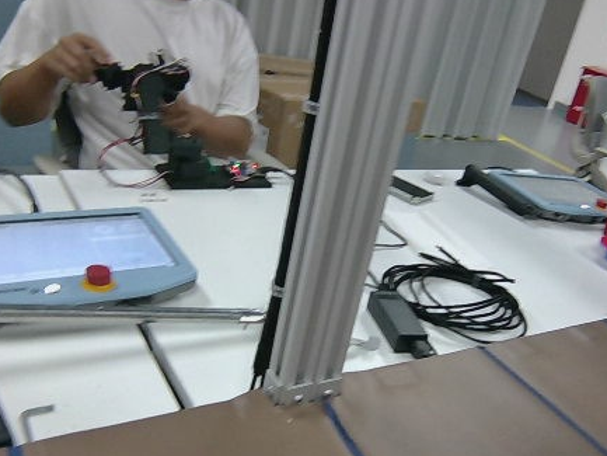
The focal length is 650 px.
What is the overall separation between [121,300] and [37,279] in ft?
0.29

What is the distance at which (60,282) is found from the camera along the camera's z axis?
714 millimetres

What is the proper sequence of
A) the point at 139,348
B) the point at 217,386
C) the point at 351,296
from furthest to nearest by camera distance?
the point at 139,348, the point at 217,386, the point at 351,296

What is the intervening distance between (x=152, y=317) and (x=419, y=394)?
299mm

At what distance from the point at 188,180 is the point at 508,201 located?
1.855 ft

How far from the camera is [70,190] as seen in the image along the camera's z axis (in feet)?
2.98

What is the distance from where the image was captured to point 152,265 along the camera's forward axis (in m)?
0.77

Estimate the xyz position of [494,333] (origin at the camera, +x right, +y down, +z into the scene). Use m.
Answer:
(0.240, 0.132, 0.798)

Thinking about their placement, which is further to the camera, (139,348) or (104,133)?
(104,133)

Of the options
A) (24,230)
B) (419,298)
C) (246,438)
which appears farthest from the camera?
(419,298)

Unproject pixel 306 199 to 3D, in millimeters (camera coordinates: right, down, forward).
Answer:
(2, -21, 495)

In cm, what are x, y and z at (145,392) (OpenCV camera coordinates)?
(-14.6, 15.2, 60.9)

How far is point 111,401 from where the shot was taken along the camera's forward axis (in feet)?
1.92

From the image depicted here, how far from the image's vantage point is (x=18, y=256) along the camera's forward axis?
739 mm

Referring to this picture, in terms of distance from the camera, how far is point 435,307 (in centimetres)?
82.6

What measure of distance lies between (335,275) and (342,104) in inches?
5.46

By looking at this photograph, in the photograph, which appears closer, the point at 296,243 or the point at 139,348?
the point at 296,243

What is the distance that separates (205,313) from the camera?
733 millimetres

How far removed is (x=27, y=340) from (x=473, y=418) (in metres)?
0.43

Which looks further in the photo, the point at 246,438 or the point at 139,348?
the point at 139,348

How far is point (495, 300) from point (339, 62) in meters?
0.52

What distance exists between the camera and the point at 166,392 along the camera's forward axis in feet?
2.01

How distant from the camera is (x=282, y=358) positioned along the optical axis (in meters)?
0.54
